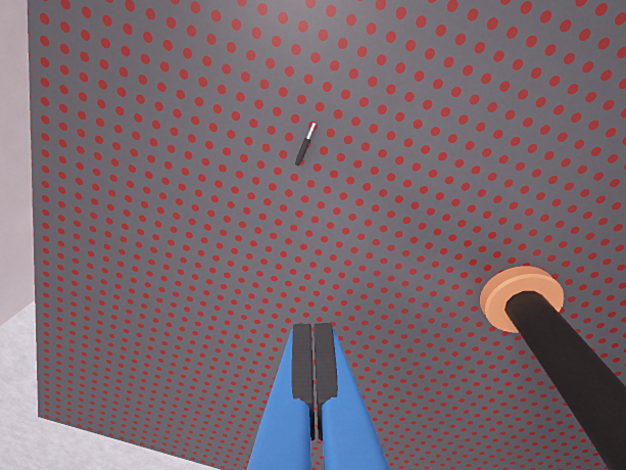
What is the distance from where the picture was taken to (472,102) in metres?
0.324

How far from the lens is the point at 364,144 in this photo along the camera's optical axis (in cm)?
34.9

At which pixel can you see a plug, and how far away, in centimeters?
(304, 145), 34.6 centimeters

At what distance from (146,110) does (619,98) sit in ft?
1.551

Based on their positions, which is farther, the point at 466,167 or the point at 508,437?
the point at 508,437

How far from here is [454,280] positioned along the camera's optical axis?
0.417m

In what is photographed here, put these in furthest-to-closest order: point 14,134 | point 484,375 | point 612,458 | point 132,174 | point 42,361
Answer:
point 14,134 → point 42,361 → point 484,375 → point 132,174 → point 612,458

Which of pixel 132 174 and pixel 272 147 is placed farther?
pixel 132 174

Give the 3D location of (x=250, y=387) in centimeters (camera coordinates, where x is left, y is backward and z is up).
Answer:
(10.1, -53.2, -24.8)

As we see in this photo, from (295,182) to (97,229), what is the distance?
0.874 ft

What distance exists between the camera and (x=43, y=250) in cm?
43.7

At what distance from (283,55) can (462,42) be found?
16.7 centimetres

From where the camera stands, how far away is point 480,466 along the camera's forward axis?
1.913 feet

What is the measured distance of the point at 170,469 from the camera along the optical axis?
6.900ft

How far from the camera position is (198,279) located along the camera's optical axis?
0.442m

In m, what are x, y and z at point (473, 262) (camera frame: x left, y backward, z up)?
(-0.197, -0.403, -0.033)

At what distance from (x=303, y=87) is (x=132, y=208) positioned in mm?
254

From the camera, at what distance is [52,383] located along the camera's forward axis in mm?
560
